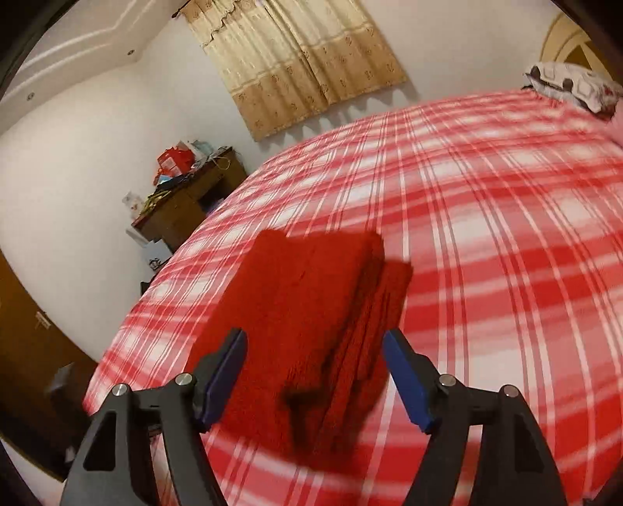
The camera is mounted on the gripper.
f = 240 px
What's the distance between pixel (232, 185) and pixel (402, 105), in centimeters? Return JSON.
Answer: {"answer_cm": 185.4}
distance camera pixel (316, 381)
[centimeters] Return JSON.
Answer: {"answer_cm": 17.2}
Please report the distance between the lens and pixel (291, 381). [centimeters] Return JSON.
Answer: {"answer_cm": 17.1}
Pixel (242, 99) vs pixel (228, 213): is the first one nearer the camera? Return JSON.
Answer: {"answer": false}
Can you tell how far pixel (232, 185) is from the camera, in centimeters? Return JSON.
Answer: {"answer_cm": 229.2}
Range to pixel (402, 105), in centimeters? Return JSON.
Answer: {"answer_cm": 160.0}
depth of pixel (427, 283)
[centimeters] Return JSON.
Answer: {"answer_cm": 22.1}
For the log: distance between pixel (228, 213) and pixel (291, 381), in centimeters? Return JSON.
Answer: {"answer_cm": 70.1}
